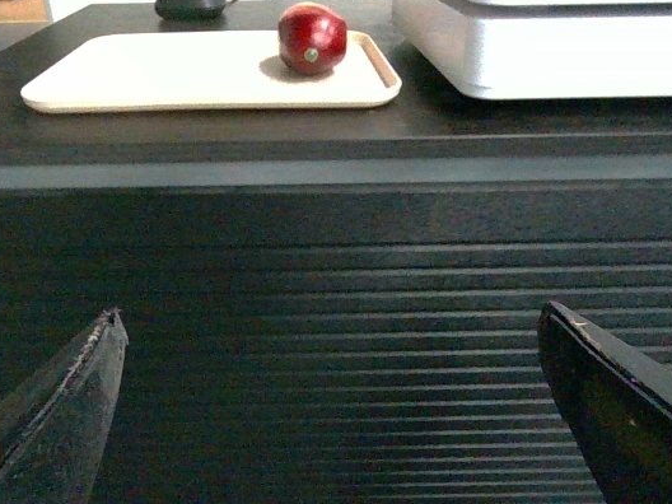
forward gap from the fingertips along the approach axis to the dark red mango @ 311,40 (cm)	36
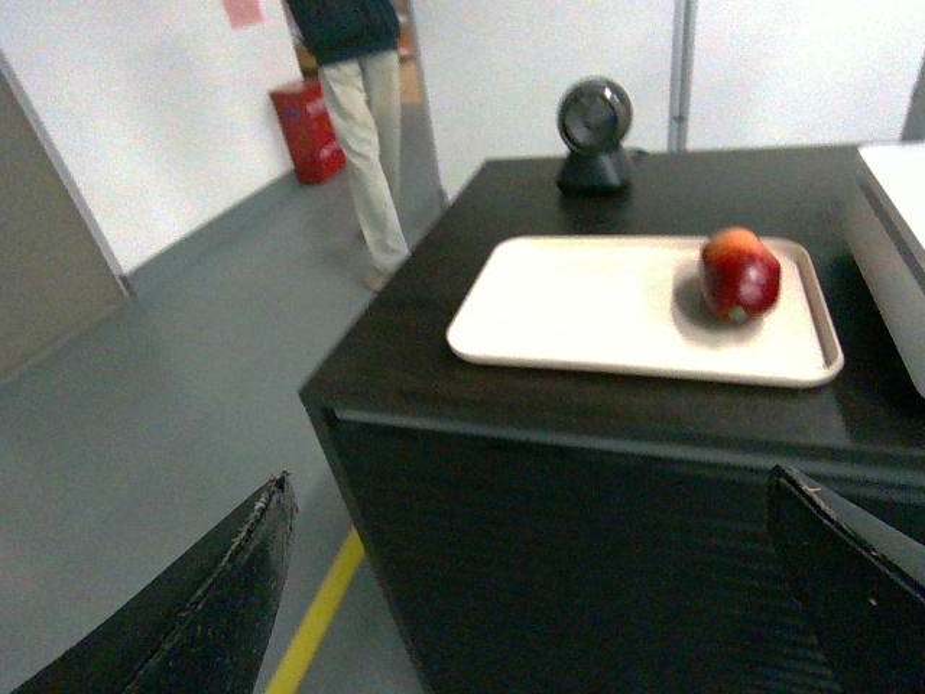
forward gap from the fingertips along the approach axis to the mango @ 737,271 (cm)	34
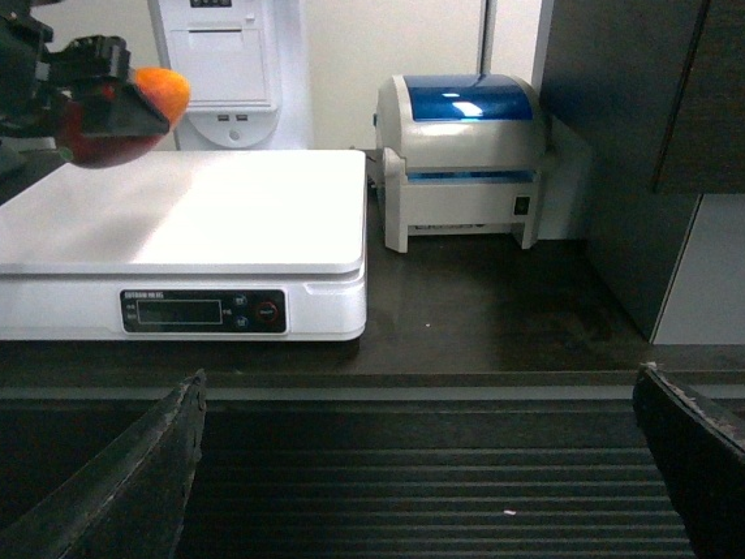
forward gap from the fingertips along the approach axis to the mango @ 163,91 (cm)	28
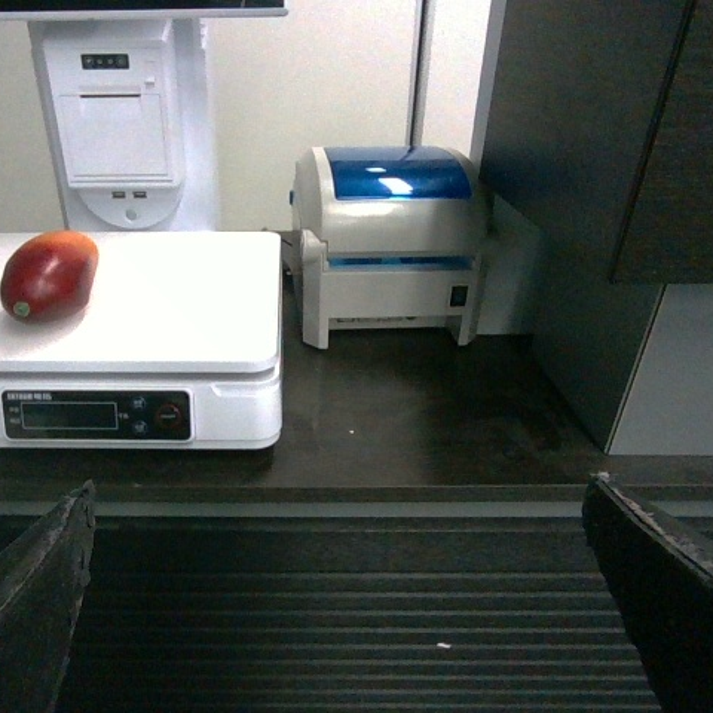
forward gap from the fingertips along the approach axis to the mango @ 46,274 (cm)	32
